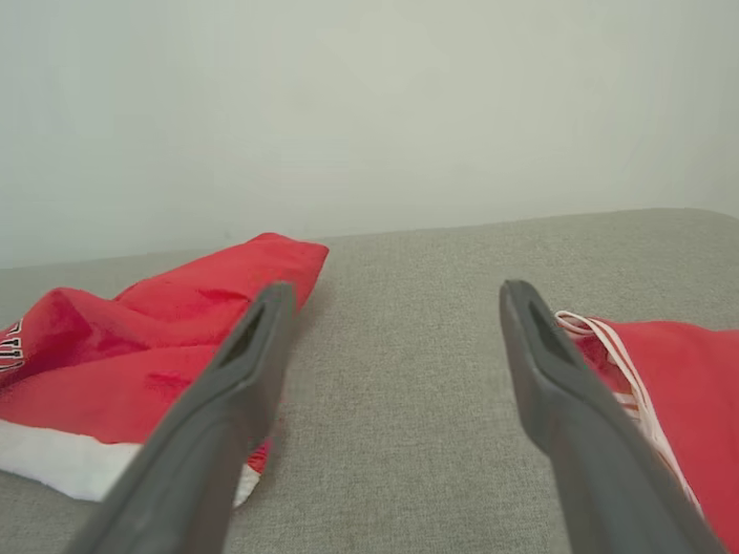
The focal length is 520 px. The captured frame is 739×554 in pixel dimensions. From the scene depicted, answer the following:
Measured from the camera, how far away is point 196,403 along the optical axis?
3.21 inches

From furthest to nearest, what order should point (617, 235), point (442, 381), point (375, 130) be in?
1. point (375, 130)
2. point (617, 235)
3. point (442, 381)

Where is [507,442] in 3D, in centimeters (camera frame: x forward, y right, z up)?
(26.3, 7.0, -8.4)

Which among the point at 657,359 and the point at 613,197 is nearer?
the point at 657,359

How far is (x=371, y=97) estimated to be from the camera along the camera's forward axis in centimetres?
55.8

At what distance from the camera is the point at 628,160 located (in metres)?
0.589

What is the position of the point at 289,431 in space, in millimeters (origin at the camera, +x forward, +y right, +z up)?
(283, -41, -81)

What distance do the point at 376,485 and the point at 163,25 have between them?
1.626 feet

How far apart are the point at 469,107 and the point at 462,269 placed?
24.9 cm

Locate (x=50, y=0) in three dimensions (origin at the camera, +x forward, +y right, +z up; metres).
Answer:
(0.515, -0.318, 0.277)

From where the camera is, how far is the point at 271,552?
0.235 meters

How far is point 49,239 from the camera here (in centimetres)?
66.1

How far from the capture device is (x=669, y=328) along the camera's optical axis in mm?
280

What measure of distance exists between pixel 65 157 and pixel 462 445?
564 millimetres

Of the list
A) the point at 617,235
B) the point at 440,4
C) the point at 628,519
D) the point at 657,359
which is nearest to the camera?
the point at 628,519

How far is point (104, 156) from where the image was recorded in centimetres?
60.3

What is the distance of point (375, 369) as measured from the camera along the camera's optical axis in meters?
0.314

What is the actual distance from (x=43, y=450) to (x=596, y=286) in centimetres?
34.3

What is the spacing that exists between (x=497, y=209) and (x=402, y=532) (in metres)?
0.462

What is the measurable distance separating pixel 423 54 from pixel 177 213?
1.136ft

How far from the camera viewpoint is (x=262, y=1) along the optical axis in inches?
20.06

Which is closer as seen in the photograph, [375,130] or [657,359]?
[657,359]

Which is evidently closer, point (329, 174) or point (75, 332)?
point (75, 332)
